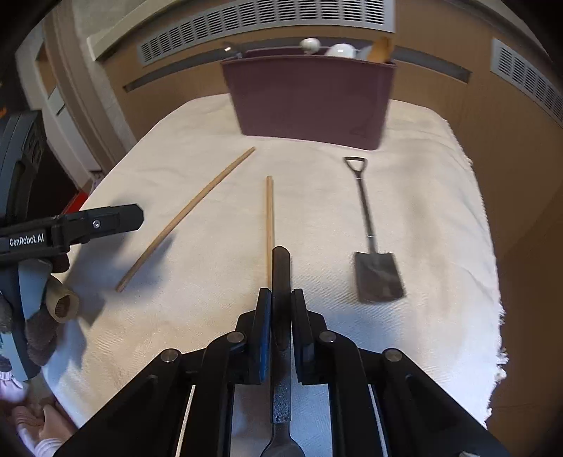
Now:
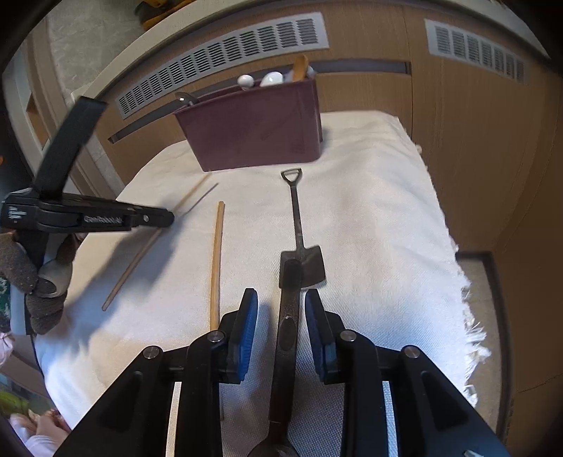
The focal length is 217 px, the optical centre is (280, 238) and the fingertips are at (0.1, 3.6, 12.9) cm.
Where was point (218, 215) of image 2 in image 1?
[268, 192]
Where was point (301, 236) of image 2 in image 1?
[373, 238]
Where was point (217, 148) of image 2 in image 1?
[265, 112]
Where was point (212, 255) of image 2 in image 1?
[262, 240]
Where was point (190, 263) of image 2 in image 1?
[231, 244]
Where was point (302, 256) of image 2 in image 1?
[375, 261]
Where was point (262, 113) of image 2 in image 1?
[327, 85]
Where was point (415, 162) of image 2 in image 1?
[470, 179]
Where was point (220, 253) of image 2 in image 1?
[272, 239]
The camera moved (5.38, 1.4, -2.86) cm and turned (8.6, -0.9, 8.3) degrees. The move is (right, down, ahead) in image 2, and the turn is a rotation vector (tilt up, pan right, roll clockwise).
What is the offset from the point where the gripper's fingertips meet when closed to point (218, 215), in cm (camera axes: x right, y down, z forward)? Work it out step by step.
Match in image 1: (268, 192)
Lens distortion: small
Corrected for the turn = (268, 192) rotated by (-8.6, 0.9, -8.3) degrees = (268, 227)
Parallax in x = 268 − 218 = 50 px
Pixels from centre = 268 − 280 = -12 px
Depth = (focal length × move right − pixels from centre × move ahead) / parallax = (217 × 5.38 − (-12) × (-2.86)) / 50 = (1167.46 − 34.32) / 50 = 1133.14 / 50 = 22.7 cm
Right of the camera = (x − centre x) × depth / focal length = (218 − 280) × 22.7 / 217 = -6.5 cm
Down from the camera = (y − centre y) × depth / focal length = (215 − 238) × 22.7 / 217 = -2.4 cm
From the fingertips = (right, down, depth) − fingertips = (-6.5, -2.4, 22.7) − (0.1, 3.6, 12.9) = (-6.6, -6.0, 9.8) cm
If I closed now, would that point be between the fingertips? no
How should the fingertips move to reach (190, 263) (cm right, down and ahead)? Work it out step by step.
Match in image 1: (231, 244)
Lens distortion: too large to triangulate
Depth ≈ 18.4 cm
Right of the camera ≈ -8.1 cm
Down from the camera ≈ 2.2 cm
From the fingertips = (right, down, depth) − fingertips = (-8.1, 2.2, 18.4) − (0.1, 3.6, 12.9) = (-8.2, -1.4, 5.5) cm
If I closed now, would that point be between the fingertips? no
